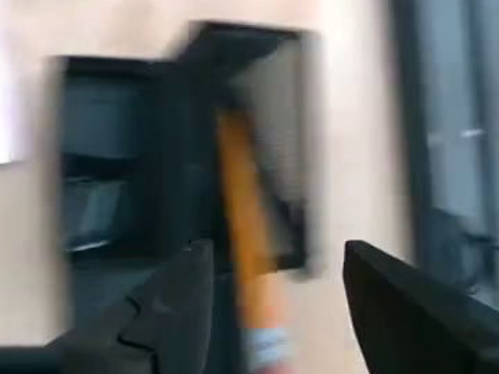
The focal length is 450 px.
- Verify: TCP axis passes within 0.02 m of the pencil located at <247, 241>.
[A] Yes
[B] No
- [B] No
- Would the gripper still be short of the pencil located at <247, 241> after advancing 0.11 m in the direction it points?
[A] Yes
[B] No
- [B] No
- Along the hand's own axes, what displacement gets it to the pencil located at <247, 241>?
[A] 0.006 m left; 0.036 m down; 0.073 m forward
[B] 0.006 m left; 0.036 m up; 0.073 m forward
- [A] 0.006 m left; 0.036 m down; 0.073 m forward
